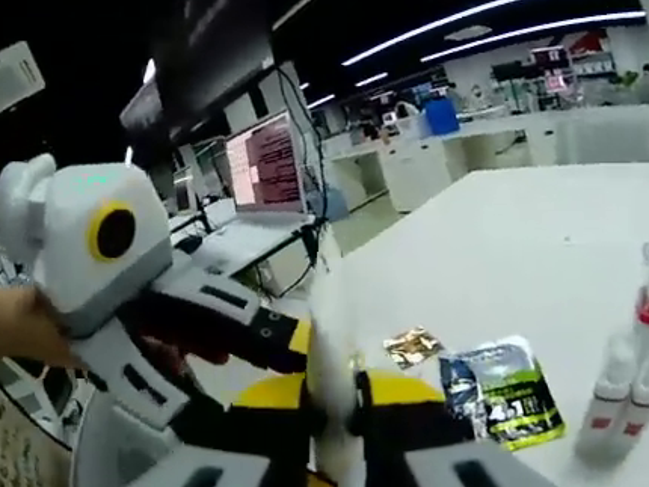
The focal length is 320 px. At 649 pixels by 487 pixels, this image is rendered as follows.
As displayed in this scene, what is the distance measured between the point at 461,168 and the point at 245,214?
242.0 centimetres

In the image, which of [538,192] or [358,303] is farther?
[538,192]

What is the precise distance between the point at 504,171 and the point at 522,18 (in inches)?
203.60

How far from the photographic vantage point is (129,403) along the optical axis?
0.342ft

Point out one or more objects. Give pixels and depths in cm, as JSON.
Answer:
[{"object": "small gold packet", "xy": [415, 349], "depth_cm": 39.2}, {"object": "tube", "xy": [334, 437], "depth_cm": 9.0}, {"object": "white table", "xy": [568, 234], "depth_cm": 47.8}]

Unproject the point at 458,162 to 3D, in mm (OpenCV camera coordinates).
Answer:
(1216, -742, 2643)

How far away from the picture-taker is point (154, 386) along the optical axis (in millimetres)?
114

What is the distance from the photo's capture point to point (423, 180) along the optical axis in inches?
110.97

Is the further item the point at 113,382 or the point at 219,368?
the point at 219,368

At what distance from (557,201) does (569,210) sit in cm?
7.6

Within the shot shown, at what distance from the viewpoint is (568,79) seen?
10.342 feet

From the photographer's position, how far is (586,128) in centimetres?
83.5

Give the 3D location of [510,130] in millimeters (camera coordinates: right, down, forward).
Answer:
(1423, -863, 2010)

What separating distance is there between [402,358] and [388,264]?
29.7 centimetres

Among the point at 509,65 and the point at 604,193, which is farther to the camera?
the point at 509,65

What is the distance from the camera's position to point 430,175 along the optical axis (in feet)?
8.91

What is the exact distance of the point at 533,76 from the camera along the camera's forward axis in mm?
3639

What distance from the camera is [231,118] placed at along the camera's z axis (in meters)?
4.78
